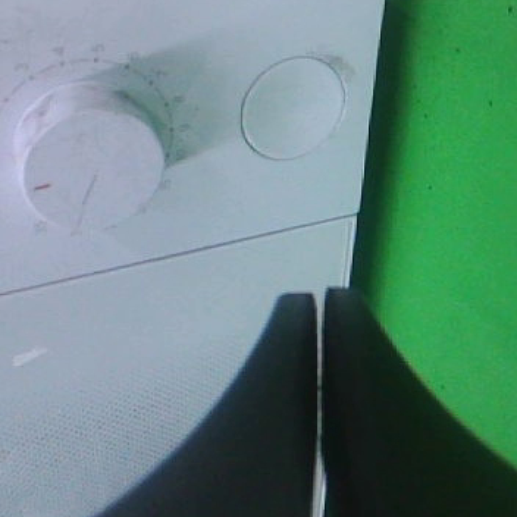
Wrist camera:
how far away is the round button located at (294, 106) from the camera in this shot Approximately 22.4 centimeters.
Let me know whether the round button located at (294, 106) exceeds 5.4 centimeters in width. No.
